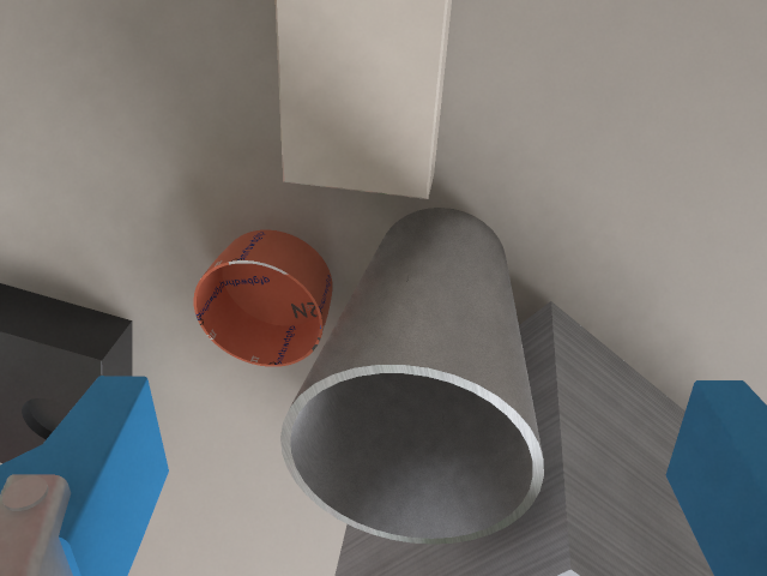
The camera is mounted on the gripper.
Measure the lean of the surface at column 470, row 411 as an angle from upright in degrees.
6 degrees

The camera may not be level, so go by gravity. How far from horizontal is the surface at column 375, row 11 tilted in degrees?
0 degrees

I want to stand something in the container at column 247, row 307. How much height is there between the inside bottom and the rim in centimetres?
2.5 cm

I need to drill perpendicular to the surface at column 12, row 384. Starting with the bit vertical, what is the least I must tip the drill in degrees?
0 degrees

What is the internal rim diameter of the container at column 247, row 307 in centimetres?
5.3 cm

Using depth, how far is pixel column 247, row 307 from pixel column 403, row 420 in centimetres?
10.1 cm

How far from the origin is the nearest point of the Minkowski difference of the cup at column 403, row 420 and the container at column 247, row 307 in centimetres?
1.7 cm

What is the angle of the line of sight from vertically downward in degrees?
37 degrees

